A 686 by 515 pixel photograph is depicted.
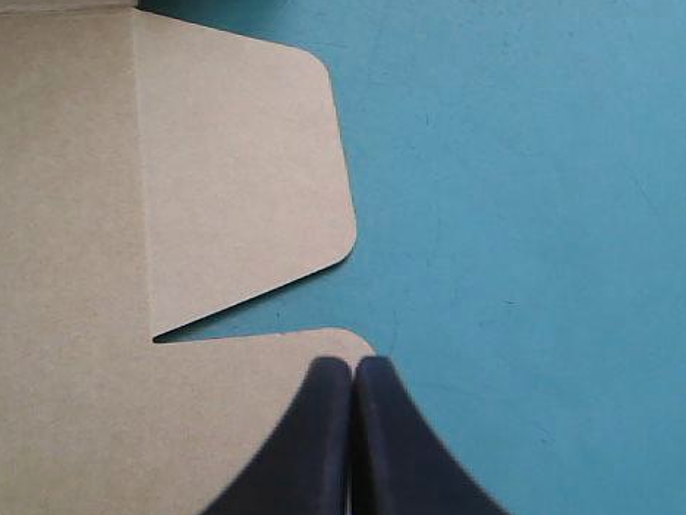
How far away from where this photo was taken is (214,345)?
1.050ft

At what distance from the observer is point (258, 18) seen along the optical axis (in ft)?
1.304

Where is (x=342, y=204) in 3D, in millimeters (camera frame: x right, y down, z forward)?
(0, -26, 358)

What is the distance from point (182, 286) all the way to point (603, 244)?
0.212 metres

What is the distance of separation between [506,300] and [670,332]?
0.083m

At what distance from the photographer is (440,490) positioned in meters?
0.081

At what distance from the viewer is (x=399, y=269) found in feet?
1.148

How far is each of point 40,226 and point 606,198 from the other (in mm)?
282

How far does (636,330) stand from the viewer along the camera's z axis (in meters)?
0.357

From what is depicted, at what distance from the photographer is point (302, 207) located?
354 millimetres

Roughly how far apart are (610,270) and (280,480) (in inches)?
12.56

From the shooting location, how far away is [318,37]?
1.305ft

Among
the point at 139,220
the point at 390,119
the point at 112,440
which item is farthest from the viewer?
the point at 390,119

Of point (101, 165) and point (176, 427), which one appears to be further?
point (101, 165)

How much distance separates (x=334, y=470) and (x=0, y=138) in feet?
1.028

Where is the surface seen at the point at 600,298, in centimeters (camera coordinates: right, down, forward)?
(12.7, 2.0, 36.1)

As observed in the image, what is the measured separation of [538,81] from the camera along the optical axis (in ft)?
1.343

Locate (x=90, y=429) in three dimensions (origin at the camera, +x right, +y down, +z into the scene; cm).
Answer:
(-10.2, 6.9, 29.9)

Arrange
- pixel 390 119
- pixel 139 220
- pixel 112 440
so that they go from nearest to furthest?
pixel 112 440 → pixel 139 220 → pixel 390 119

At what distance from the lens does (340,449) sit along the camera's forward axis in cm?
9.2

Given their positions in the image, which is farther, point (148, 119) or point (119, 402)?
point (148, 119)

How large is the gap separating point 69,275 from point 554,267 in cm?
23.1

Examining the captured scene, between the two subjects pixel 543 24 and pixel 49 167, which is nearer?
pixel 49 167
